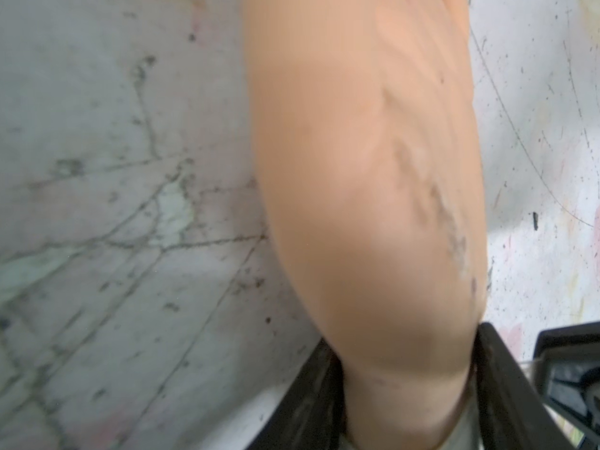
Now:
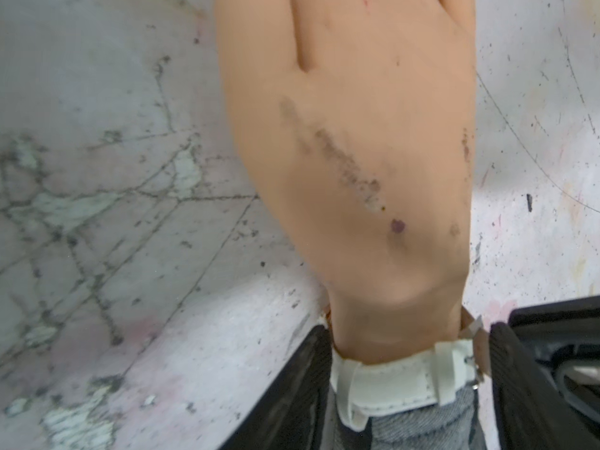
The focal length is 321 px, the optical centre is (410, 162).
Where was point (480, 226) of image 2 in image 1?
[492, 249]
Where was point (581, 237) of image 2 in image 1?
[575, 252]
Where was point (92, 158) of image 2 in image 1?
[37, 200]
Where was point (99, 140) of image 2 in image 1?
[48, 173]
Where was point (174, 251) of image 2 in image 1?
[155, 318]
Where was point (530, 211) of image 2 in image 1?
[535, 229]
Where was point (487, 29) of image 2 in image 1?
[504, 39]
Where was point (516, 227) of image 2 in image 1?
[524, 247]
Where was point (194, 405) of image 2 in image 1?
out of view
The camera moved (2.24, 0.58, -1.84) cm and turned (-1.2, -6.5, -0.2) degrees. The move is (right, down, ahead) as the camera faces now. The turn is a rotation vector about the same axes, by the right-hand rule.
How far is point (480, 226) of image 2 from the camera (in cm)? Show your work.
Match in image 1: (492, 249)
Lens distortion: small
Without the rotation = (492, 249) rotated by (1.2, 6.5, 0.2) degrees = (531, 245)
Disparity in x = 531 − 480 = 51 px
Pixels from centre = 531 − 410 = 121 px
Depth = (focal length × move right − pixels from centre × move ahead) / disparity = (321 × 2.24 − 121 × (-1.84)) / 51 = (719.04 − (-222.64)) / 51 = 941.68 / 51 = 18.5 cm
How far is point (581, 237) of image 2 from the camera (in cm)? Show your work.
Match in image 1: (575, 252)
Lens distortion: small
Without the rotation = (575, 252) rotated by (1.2, 6.5, 0.2) degrees = (623, 251)
Disparity in x = 623 − 581 = 42 px
Pixels from centre = 623 − 410 = 213 px
Depth = (focal length × move right − pixels from centre × move ahead) / disparity = (321 × 2.24 − 213 × (-1.84)) / 42 = (719.04 − (-391.92)) / 42 = 1110.96 / 42 = 26.5 cm
